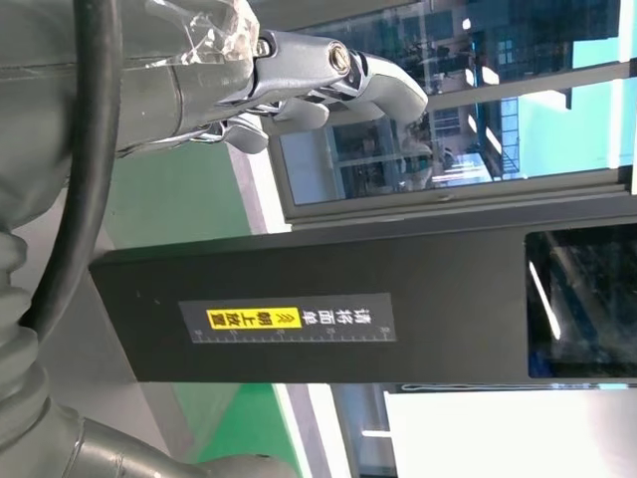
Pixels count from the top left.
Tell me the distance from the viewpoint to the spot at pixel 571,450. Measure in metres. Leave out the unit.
3.005

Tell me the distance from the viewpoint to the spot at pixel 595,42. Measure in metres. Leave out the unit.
1.992

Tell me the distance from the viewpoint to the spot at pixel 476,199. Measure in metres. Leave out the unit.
2.427

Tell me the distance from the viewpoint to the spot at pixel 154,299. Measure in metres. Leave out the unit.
0.436

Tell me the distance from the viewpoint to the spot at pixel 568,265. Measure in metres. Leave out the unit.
0.321

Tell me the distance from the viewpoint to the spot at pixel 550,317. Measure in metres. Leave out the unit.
0.340

